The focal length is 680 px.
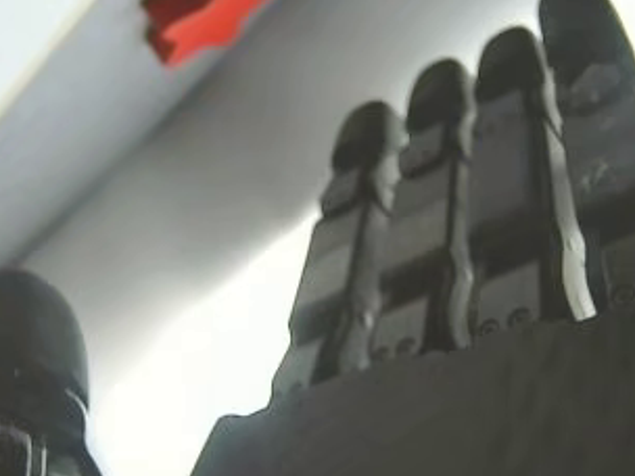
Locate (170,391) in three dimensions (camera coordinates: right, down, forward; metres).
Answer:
(-0.099, 0.104, 0.472)

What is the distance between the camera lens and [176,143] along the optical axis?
0.43 metres

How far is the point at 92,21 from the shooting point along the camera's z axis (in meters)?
0.27

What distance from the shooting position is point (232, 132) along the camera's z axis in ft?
1.37

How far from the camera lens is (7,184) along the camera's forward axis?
354 millimetres

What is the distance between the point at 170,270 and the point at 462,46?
23.1 cm

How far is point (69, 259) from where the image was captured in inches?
18.91

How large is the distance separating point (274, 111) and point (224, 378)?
0.585ft

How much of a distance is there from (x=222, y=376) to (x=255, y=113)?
0.17 m

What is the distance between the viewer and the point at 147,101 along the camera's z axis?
0.38m

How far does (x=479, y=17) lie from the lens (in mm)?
343

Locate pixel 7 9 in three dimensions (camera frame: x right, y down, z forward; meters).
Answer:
(-0.096, -0.071, 0.221)

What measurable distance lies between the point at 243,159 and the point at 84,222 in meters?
0.13

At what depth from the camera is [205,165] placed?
428 mm

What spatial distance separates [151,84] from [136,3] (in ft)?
0.28

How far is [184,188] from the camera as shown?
1.431 feet

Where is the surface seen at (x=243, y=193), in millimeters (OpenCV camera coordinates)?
(-45, -27, 422)

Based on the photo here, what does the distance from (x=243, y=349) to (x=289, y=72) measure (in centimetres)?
17.7
